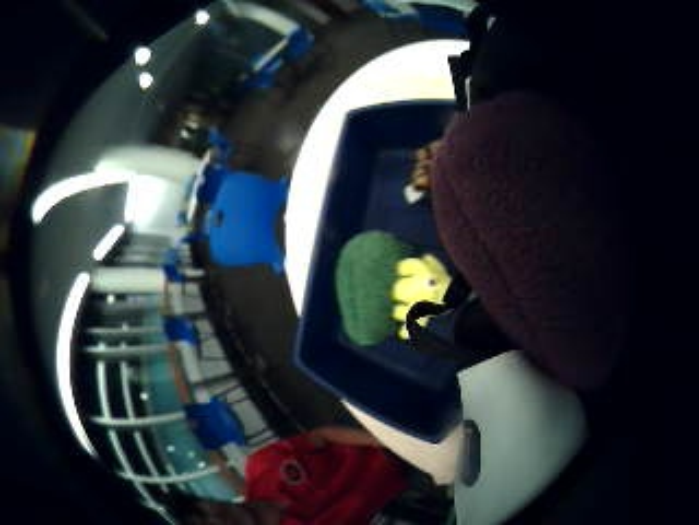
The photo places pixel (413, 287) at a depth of 15.8 centimetres.
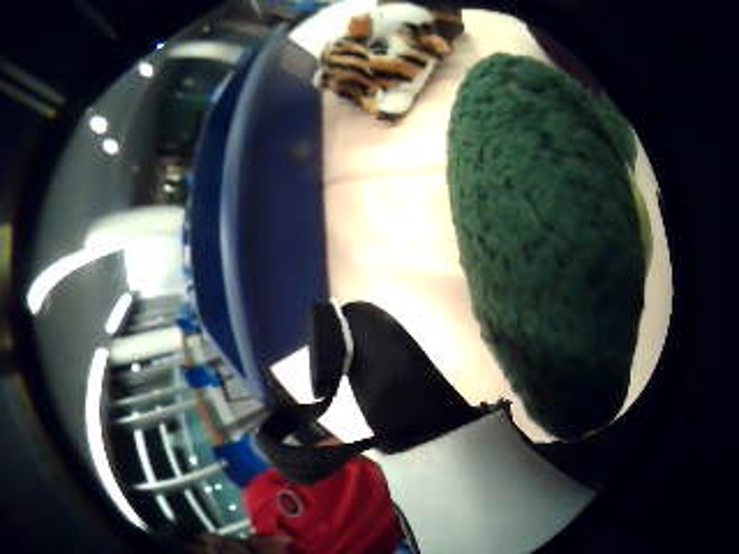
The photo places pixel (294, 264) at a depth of 14.2 centimetres.
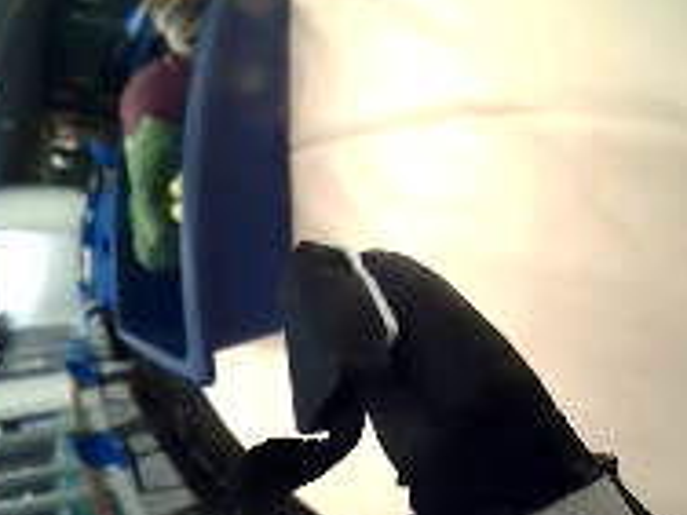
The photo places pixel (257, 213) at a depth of 19.7 centimetres.
